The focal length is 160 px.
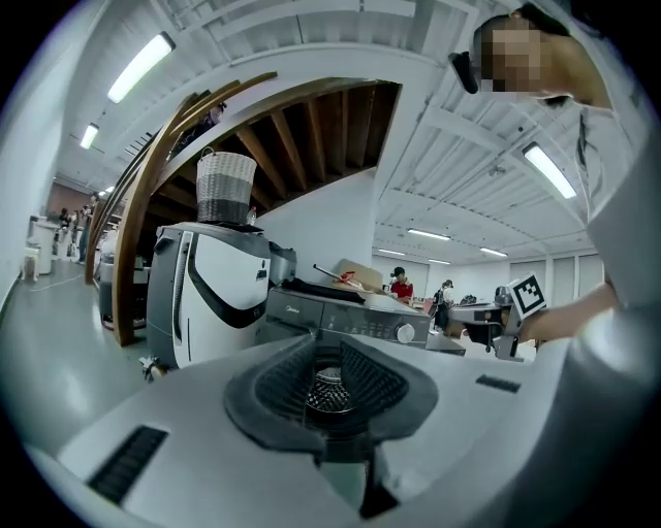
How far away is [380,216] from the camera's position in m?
4.00

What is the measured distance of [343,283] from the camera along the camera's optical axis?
1310mm

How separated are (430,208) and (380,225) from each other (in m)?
1.69

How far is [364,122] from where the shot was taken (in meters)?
1.18

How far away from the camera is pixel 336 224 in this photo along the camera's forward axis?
2.04 metres

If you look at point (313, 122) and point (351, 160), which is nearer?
point (313, 122)

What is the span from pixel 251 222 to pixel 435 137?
7.090 ft

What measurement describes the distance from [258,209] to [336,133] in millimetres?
1357

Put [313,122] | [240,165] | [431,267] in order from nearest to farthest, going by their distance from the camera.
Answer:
[240,165] < [313,122] < [431,267]

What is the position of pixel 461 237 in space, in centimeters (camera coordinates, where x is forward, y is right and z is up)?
(408.4, 422.1, 79.7)

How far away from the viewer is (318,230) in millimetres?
2033

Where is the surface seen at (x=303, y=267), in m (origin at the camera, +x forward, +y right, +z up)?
(2.027, -0.342, -0.067)

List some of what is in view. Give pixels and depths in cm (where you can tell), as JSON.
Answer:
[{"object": "wooden stair", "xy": [144, 205]}, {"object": "white-and-black appliance", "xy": [212, 289], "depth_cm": 63.6}, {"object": "woven basket", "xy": [225, 188], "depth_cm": 75.9}]

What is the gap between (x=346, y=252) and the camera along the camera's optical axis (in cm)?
204.6

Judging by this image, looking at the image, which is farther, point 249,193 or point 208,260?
point 249,193

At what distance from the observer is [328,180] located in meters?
1.96

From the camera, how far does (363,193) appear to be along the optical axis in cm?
206.3

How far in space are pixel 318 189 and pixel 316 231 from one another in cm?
59.7
